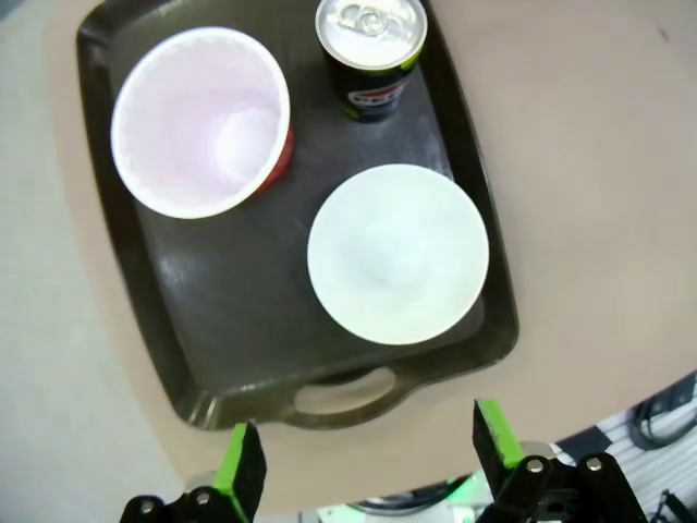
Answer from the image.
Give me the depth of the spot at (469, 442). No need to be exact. 13 in
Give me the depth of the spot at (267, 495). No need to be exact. 13 in
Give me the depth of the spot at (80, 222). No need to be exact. 11 in
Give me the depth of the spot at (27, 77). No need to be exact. 10 in
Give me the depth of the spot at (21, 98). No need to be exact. 10 in
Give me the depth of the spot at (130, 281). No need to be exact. 11 in
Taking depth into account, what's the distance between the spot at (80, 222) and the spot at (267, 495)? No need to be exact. 12 in
